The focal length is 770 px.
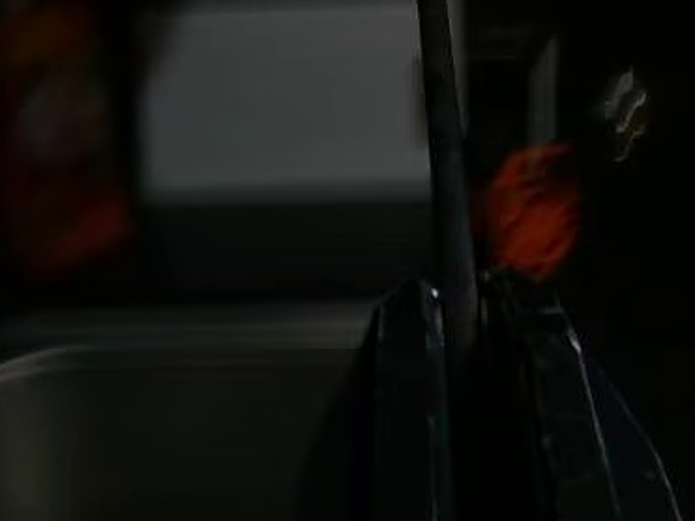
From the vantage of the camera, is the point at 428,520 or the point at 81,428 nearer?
the point at 428,520

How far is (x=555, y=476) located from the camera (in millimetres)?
69

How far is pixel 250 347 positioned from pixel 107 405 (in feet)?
0.40

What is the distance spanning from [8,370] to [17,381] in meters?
0.01

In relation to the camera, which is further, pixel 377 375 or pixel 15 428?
pixel 15 428

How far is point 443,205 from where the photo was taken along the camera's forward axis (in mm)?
114

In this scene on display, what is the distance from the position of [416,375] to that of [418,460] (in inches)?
0.45

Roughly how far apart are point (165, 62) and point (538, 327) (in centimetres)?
58.6

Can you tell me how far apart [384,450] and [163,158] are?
23.89 inches

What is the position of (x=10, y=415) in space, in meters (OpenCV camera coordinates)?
(-0.226, 0.103, 0.542)

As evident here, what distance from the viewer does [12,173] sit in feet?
1.83

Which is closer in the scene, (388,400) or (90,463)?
(388,400)

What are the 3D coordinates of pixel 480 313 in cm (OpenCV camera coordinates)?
(1.7, 0.7, 9.7)

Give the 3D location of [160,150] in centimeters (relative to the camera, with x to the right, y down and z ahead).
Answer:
(-15.6, -9.3, 64.9)

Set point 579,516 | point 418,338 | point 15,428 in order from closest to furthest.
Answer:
point 579,516
point 418,338
point 15,428

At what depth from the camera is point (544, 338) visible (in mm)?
84

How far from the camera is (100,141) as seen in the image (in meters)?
0.59

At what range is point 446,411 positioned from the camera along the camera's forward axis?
0.08 m

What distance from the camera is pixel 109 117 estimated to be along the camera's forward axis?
600 mm

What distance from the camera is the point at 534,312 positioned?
0.290 feet

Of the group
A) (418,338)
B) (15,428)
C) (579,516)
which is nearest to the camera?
(579,516)

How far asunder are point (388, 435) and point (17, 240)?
1.836 ft

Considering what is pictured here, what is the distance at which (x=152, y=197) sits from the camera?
2.170 ft
